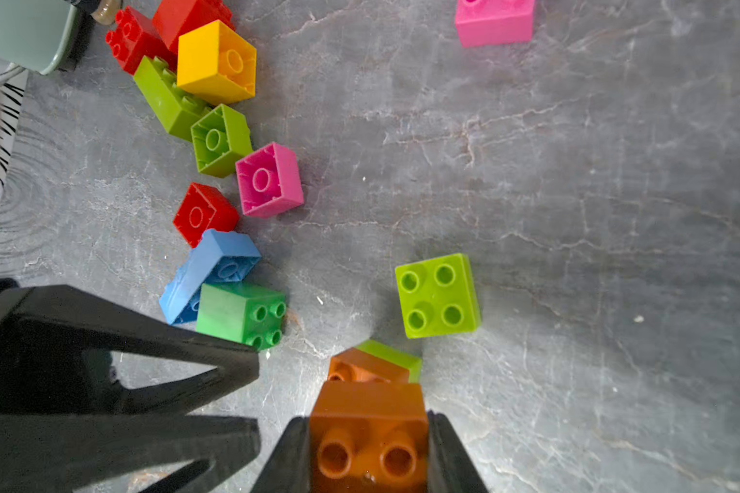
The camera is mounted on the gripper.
(1) Suppose the yellow brick @ 216,75 and a cup placed at the exact middle of the image trade positions. Which way does the cup travel, left or right?
A) right B) left
Solution: B
(2) If the blue brick @ 226,255 and the lime square brick @ 439,301 were packed into a tray keeping their left-to-right order from the photo, which end would the lime square brick @ 439,301 go in, right or left?
A) left B) right
Solution: B
(3) Copying the photo's arrangement of the orange brick @ 354,366 and the blue brick @ 226,255 onto a shelf, which side would the orange brick @ 354,366 occupy, right or left?
A) left B) right
Solution: B
(4) Assuming x increases rightward, does the yellow brick @ 216,75 have a smaller x-coordinate than the image's centre pixel?
A) yes B) no
Solution: A
